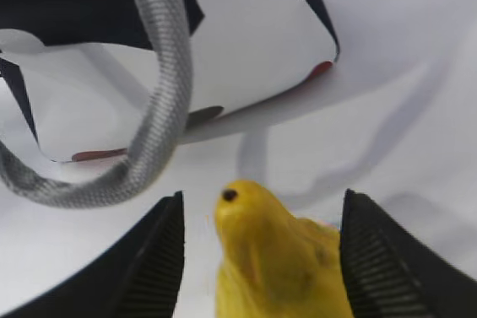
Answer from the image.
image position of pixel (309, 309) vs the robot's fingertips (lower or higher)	lower
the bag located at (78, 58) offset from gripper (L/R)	left by 9.6 centimeters
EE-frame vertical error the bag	up by 1.7 centimeters
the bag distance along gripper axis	12.4 centimeters
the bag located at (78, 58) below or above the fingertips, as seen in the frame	above
